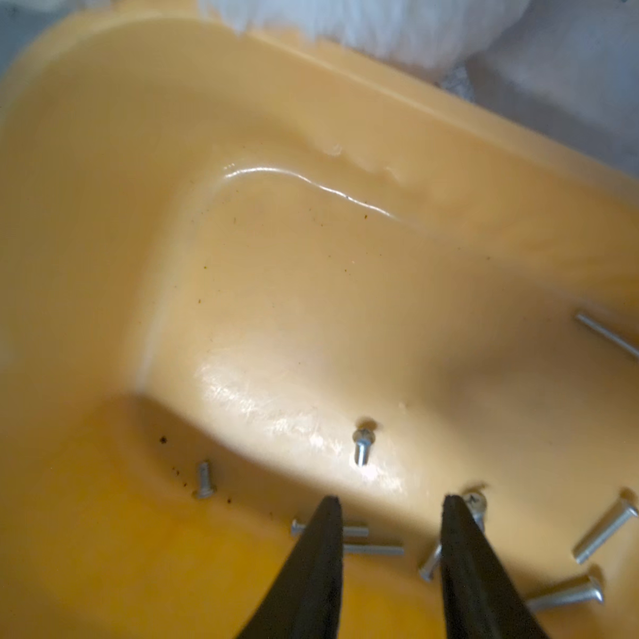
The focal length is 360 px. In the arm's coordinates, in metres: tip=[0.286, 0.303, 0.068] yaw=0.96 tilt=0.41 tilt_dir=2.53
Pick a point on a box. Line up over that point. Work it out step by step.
Box: at (87, 232)
Going straight down, the gripper lands at: (373, 437)
Error right in the picture ≈ -0.086 m
Error up in the picture ≈ 0.073 m
Picture right, in the arm's axes = (cos(yaw), sin(yaw)) = (cos(0.96), sin(0.96)) = (0.574, 0.819)
Picture up, in the arm's axes = (-sin(yaw), cos(yaw)) = (-0.819, 0.574)
Move = error right * picture right + error up * picture up = -0.086 * (0.574, 0.819) + 0.073 * (-0.819, 0.574) = (-0.109, -0.029) m
New position = tip + move = (0.286, 0.303) + (-0.109, -0.029) = (0.177, 0.274) m
Length of the move = sqrt((-0.109)^2 + (-0.029)^2) = 0.113 m
Lined up to begin with (within 0.02 m)? 0.113 >= 0.02, so no
